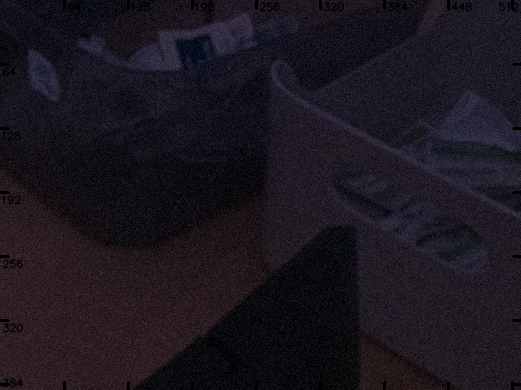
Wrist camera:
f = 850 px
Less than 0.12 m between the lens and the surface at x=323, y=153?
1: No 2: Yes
1
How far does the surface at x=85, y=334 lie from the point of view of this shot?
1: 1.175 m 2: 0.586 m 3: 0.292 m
3
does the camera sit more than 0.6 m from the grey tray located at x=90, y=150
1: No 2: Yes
1
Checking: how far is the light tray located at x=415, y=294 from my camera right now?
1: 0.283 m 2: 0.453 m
1
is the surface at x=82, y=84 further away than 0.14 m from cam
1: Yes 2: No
1
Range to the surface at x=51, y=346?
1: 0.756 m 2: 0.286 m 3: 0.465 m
2
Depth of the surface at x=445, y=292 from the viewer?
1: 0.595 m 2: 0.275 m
2
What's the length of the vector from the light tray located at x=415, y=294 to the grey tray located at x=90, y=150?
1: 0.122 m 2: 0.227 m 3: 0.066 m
1
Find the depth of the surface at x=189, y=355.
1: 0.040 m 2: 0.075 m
2
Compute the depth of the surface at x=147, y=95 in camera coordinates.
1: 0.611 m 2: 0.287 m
2
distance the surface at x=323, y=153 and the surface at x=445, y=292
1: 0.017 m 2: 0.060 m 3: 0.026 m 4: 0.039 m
2
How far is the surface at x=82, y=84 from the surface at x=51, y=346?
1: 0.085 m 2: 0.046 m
1
